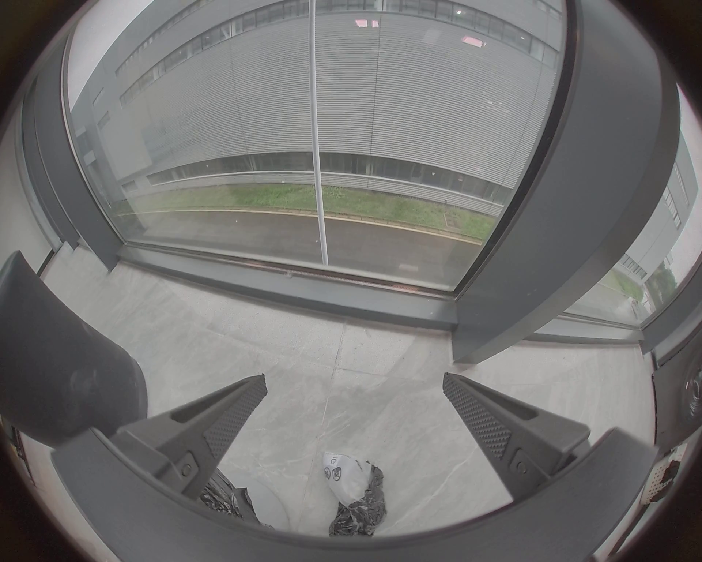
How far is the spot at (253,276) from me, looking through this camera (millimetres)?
473 mm.
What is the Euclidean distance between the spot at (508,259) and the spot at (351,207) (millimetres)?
285 mm.
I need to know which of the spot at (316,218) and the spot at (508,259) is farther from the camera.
The spot at (316,218).
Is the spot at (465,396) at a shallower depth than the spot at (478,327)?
Yes.
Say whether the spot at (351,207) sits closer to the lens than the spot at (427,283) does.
Yes.
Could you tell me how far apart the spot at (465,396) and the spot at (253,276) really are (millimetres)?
515 mm.
